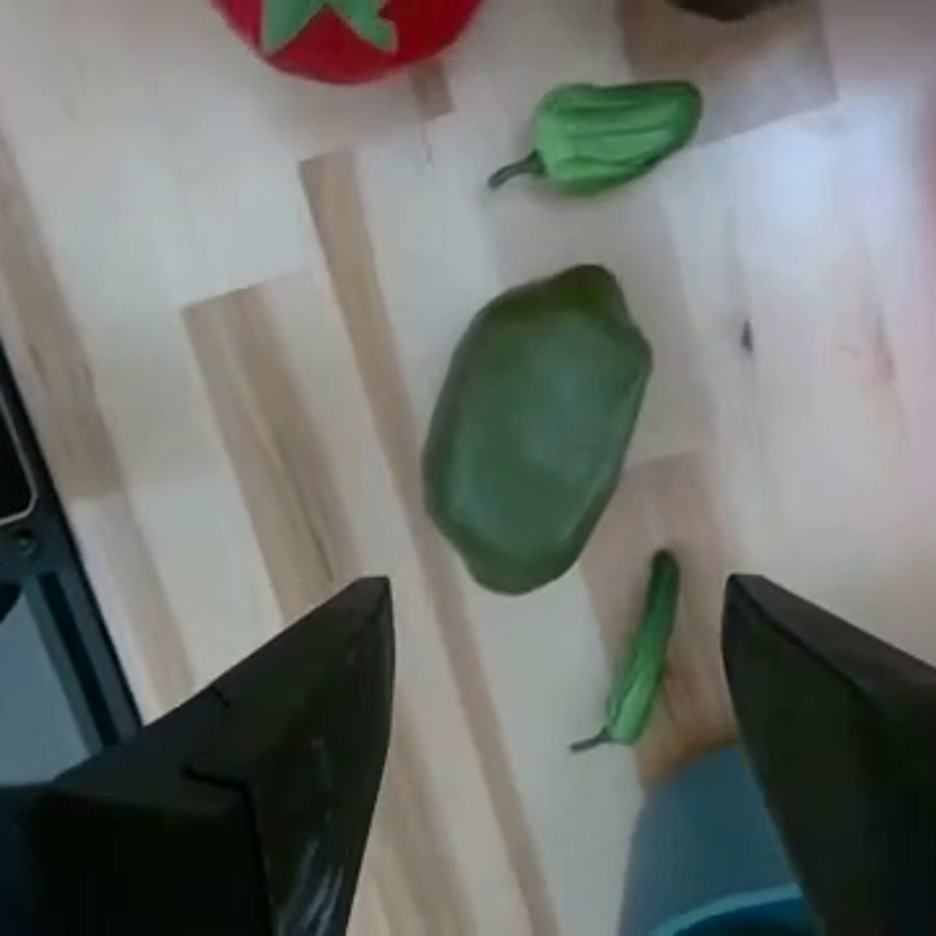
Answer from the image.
If this image were a map with north pointing down, which of the large green fruit located at (549, 375) or the small green pepper located at (607, 128) would lie further north? The large green fruit
If the photo were read like a map with north at the top, which of the large green fruit located at (549, 375) or the small green pepper located at (607, 128) would be further south? The large green fruit
